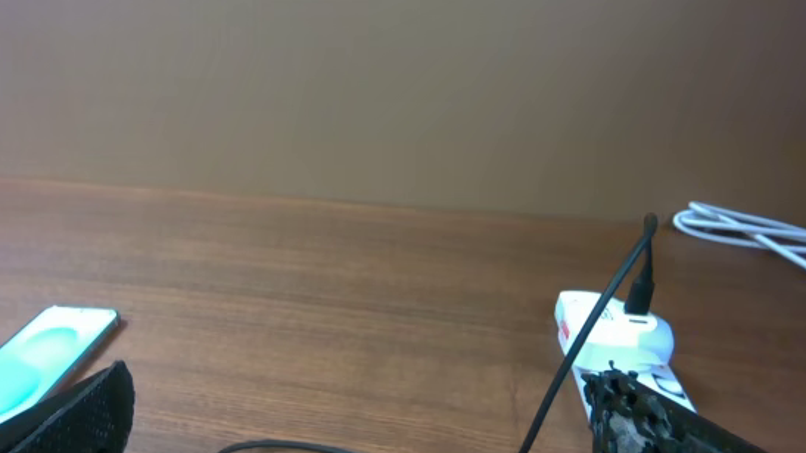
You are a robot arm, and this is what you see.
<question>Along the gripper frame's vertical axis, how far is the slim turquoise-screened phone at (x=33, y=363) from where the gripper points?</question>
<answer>The gripper should go 0.170 m down.</answer>
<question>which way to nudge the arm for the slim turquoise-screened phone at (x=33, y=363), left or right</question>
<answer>The slim turquoise-screened phone at (x=33, y=363)? left.</answer>
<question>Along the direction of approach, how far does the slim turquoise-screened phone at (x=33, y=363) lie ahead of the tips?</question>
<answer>I'd say 0.197 m.</answer>
